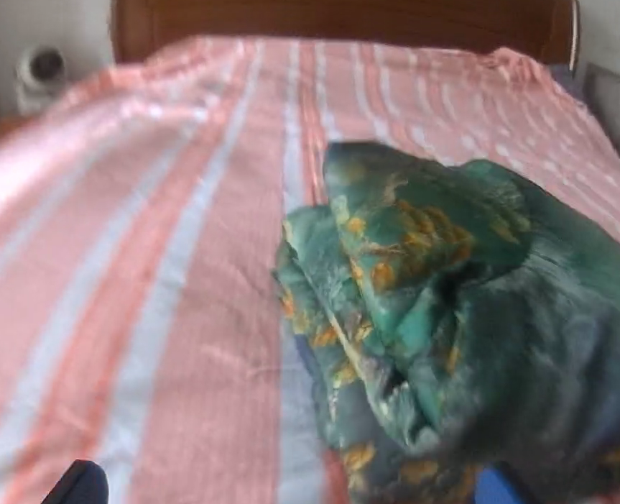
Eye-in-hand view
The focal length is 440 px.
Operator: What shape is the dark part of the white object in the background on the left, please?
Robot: Roughly round.
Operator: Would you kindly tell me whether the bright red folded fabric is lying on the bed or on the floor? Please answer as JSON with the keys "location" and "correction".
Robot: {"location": "on the bed", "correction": "The folded fabric is mostly dark green with golden-orange patterns, not bright red."}
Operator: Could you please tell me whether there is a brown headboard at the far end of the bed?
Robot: Yes, there is.
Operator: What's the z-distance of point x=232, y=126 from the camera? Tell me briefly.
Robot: Roughly 90.7 cm from the viewpoint.
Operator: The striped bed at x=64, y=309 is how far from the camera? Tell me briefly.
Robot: The depth is 35.7 cm.
